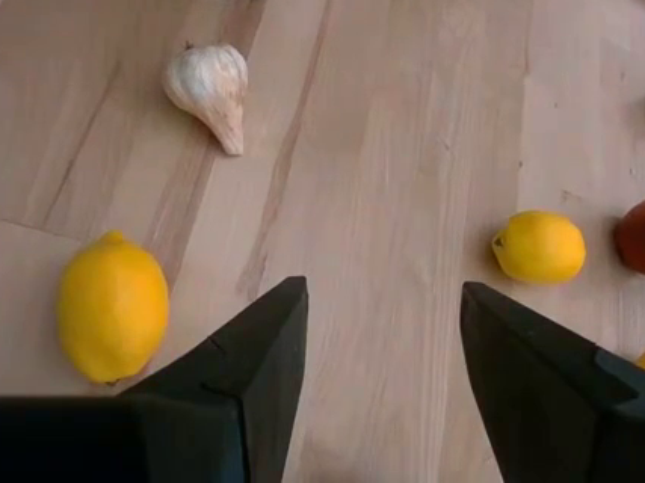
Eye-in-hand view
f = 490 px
After a horizontal mirror of the image, is the lemon found to the right or left of the garlic bulb? right
If the lemon and the garlic bulb traded places in a tray, with the lemon moving to where the garlic bulb is, which way in the image would the lemon move, right or left? right
In a top-to-bottom list of what's in the photo, would the garlic bulb be placed ahead of the lemon? yes
